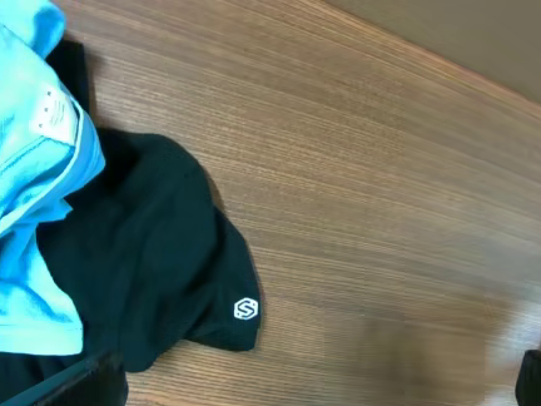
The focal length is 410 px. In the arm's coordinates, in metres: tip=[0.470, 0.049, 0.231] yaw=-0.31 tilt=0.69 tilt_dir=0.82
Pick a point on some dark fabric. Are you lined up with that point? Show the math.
Dark fabric: at (144, 251)
Going straight down, the gripper lands at: (223, 314)
Gap right in the image: about -0.057 m
Gap up in the image: about 0.043 m
Image right, in the arm's axes = (cos(yaw), sin(yaw)) = (cos(-0.31), sin(-0.31)) = (0.952, -0.305)
Image up, in the arm's axes = (-sin(yaw), cos(yaw)) = (0.305, 0.952)
Move = gap right * image right + gap up * image up = -0.057 * (0.952, -0.305) + 0.043 * (0.305, 0.952) = (-0.041, 0.058) m
Target = tip + move = (0.470, 0.049) + (-0.041, 0.058) = (0.429, 0.107) m
Length of the move = sqrt((-0.041)^2 + 0.058^2) = 0.071 m
Lined up (within 0.02 m)? 0.071 >= 0.02, so no
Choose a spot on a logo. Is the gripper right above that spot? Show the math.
Logo: at (247, 305)
Going straight down, the gripper lands at: (223, 314)
Gap right in the image: about 0.018 m
Gap up in the image: about 0.007 m
Image right, in the arm's axes = (cos(yaw), sin(yaw)) = (cos(-0.31), sin(-0.31)) = (0.952, -0.305)
Image up, in the arm's axes = (-sin(yaw), cos(yaw)) = (0.305, 0.952)
Move = gap right * image right + gap up * image up = 0.018 * (0.952, -0.305) + 0.007 * (0.305, 0.952) = (0.019, 0.001) m
Target = tip + move = (0.470, 0.049) + (0.019, 0.001) = (0.489, 0.050) m
Length of the move = sqrt(0.019^2 + 0.001^2) = 0.019 m
Lined up (within 0.02 m)? 0.019 < 0.02, so yes
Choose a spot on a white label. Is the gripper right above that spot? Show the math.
White label: at (53, 123)
Going straight down, the gripper lands at: (223, 314)
Gap right in the image: about -0.103 m
Gap up in the image: about 0.107 m
Image right, in the arm's axes = (cos(yaw), sin(yaw)) = (cos(-0.31), sin(-0.31)) = (0.952, -0.305)
Image up, in the arm's axes = (-sin(yaw), cos(yaw)) = (0.305, 0.952)
Move = gap right * image right + gap up * image up = -0.103 * (0.952, -0.305) + 0.107 * (0.305, 0.952) = (-0.065, 0.133) m
Target = tip + move = (0.470, 0.049) + (-0.065, 0.133) = (0.405, 0.182) m
Length of the move = sqrt((-0.065)^2 + 0.133^2) = 0.148 m
Lined up (within 0.02 m)? 0.148 >= 0.02, so no
